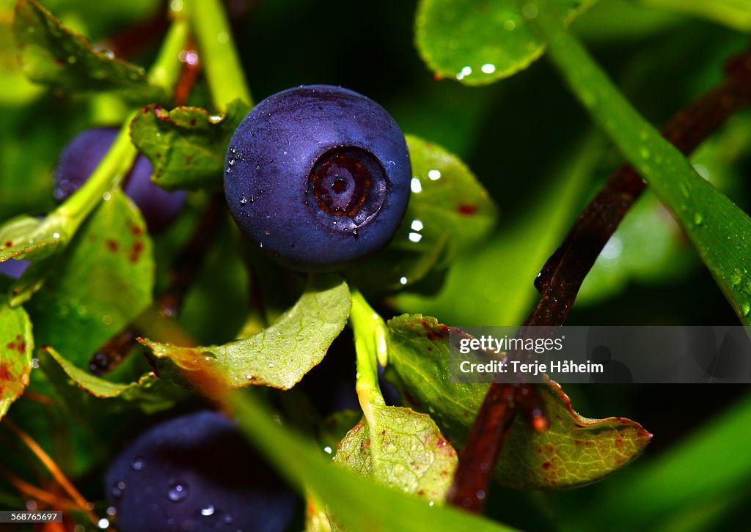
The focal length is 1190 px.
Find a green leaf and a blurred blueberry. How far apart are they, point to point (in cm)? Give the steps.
Green leaf: pixel (523, 445), depth ≈ 4.9 cm
Blurred blueberry: pixel (133, 185), depth ≈ 6.1 cm
Offset in the image plane ≈ 2.2 cm
Depth offset = 6.1 - 4.9 = 1.2 cm
Total distance = √(offset in the image plane² + depth offset²) = √(2.2² + 1.2²) = 2.5 cm
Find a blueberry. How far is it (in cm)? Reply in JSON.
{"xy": [317, 176], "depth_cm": 4.9}
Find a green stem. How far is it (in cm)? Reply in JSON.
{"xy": [122, 140], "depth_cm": 5.8}
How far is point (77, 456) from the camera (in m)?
0.06
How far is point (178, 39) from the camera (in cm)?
6.4
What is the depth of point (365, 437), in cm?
4.8
